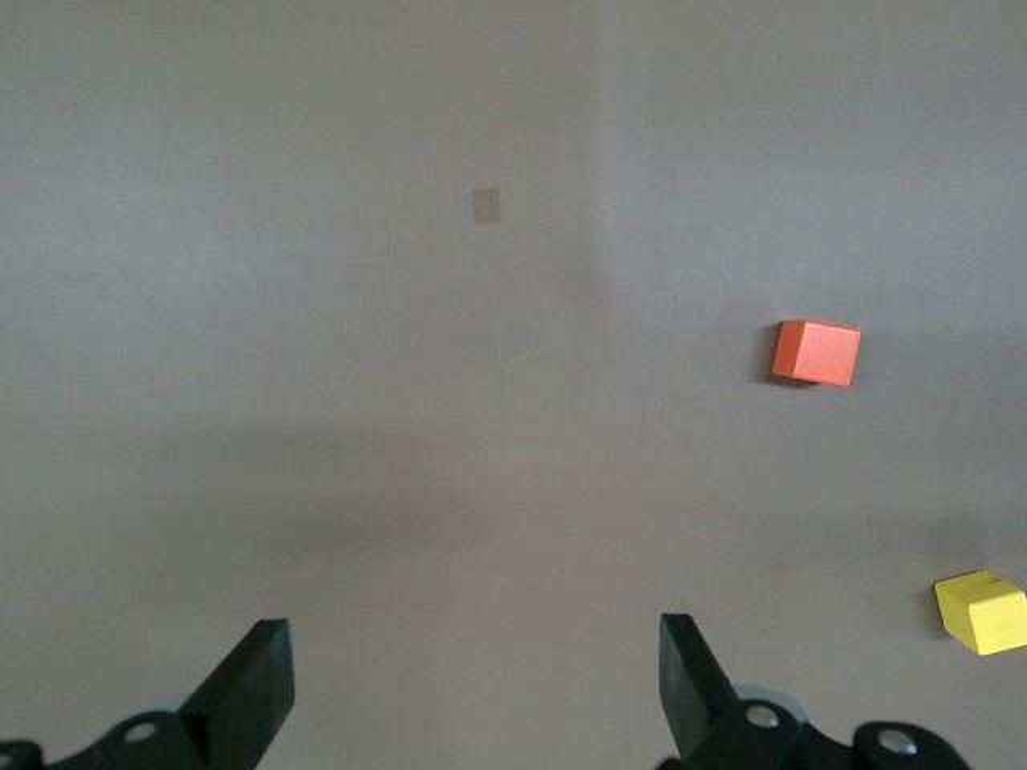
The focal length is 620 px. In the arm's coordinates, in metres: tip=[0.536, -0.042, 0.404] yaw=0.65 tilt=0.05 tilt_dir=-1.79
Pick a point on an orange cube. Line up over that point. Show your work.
Orange cube: pixel (815, 352)
Where the gripper would land: (523, 407)
Error right in the image: about 0.244 m
Error up in the image: about 0.050 m
Image right, in the arm's axes = (cos(yaw), sin(yaw)) = (cos(0.65), sin(0.65)) = (0.796, 0.605)
Image up, in the arm's axes = (-sin(yaw), cos(yaw)) = (-0.605, 0.796)
Move = error right * image right + error up * image up = 0.244 * (0.796, 0.605) + 0.050 * (-0.605, 0.796) = (0.164, 0.187) m
New position = tip + move = (0.536, -0.042) + (0.164, 0.187) = (0.700, 0.145) m
Length of the move = sqrt(0.164^2 + 0.187^2) = 0.249 m
Lined up already (within 0.02 m)? 0.249 >= 0.02, so no
